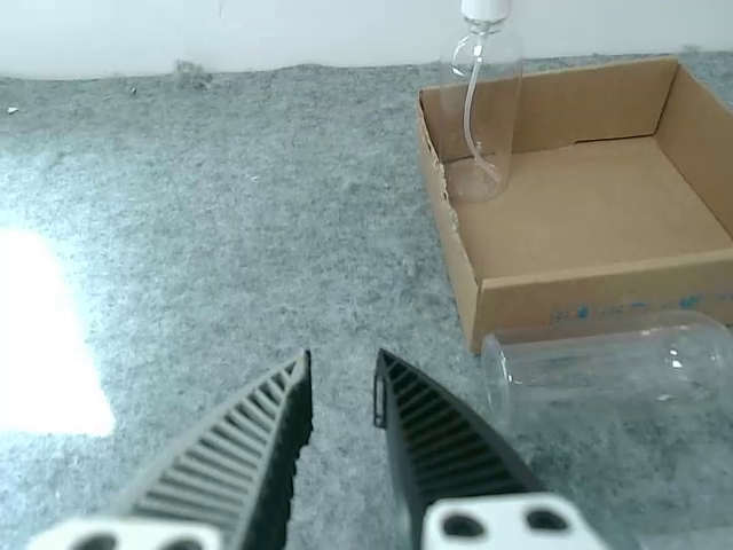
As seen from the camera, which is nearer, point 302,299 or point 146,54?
point 302,299

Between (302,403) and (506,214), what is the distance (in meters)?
0.299

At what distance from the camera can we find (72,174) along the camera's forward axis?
46.7cm

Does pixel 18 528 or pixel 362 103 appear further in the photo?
pixel 362 103

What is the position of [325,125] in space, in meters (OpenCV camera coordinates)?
(-0.036, -0.141, 0.476)

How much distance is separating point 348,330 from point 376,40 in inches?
14.53

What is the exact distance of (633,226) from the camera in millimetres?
361

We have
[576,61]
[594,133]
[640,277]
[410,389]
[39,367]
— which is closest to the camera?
[410,389]

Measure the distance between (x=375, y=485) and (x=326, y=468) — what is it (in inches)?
1.05

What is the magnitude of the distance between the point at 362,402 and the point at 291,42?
43.3cm

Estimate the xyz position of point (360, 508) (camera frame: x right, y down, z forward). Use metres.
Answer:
(-0.003, 0.111, 0.252)

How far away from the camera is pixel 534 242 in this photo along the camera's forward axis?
0.363 m

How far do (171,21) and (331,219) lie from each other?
334 millimetres

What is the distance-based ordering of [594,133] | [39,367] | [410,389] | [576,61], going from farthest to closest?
1. [576,61]
2. [594,133]
3. [39,367]
4. [410,389]

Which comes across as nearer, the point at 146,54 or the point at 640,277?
the point at 640,277

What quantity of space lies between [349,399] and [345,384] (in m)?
0.010

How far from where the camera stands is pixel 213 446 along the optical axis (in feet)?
0.308

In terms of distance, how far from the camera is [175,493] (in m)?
0.083

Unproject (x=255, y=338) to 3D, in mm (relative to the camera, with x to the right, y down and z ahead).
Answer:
(-69, 38, 327)

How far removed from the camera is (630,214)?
1.205 feet

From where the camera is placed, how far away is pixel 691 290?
264mm

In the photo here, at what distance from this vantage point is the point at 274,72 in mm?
540

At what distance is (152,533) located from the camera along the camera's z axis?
0.239 feet
